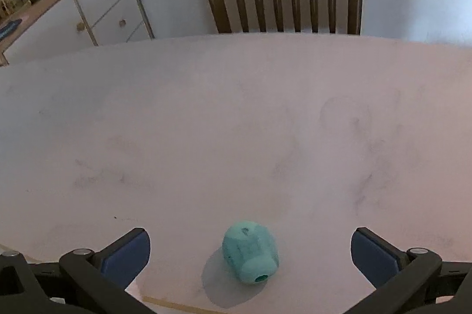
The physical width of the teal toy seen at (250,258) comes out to 3.2 centimeters.
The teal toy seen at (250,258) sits 17.7 centimeters from the camera.
